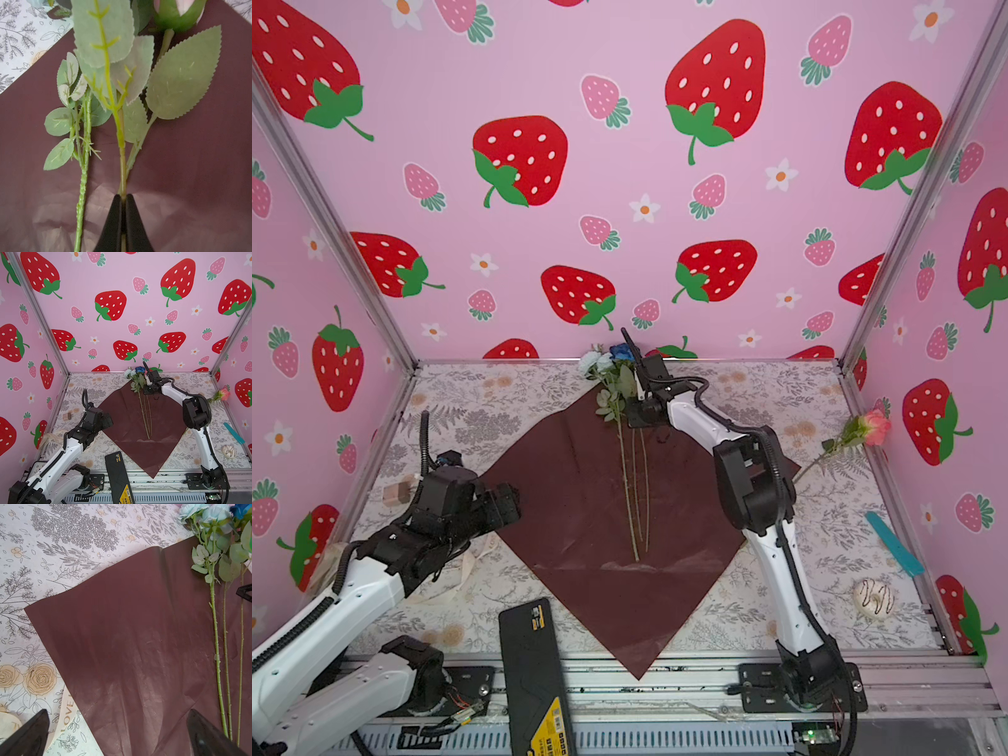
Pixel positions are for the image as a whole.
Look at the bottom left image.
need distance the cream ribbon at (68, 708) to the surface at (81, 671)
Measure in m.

0.048 metres.

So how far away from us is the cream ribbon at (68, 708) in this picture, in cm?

18.2 centimetres.

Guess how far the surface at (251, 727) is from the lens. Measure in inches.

11.2 inches.

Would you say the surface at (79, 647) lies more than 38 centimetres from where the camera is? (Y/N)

N.

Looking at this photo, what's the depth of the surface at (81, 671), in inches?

7.9 inches.

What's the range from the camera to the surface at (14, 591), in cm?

19.7 centimetres.

